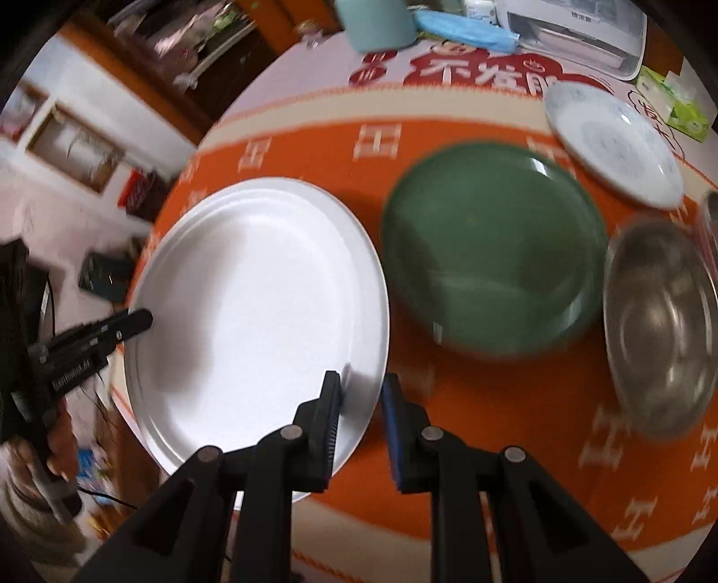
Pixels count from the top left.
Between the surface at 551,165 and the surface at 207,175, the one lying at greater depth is the surface at 207,175.
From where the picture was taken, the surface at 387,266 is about 18.9 cm away.
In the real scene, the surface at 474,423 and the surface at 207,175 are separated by 45.3 cm, point to point.
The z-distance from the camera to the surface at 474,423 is 16.0 cm.
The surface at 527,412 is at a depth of 14.9 cm.
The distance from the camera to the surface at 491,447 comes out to 15.2 cm.
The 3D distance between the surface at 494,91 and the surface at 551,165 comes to 14.8 cm.
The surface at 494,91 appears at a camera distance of 21.6 cm.
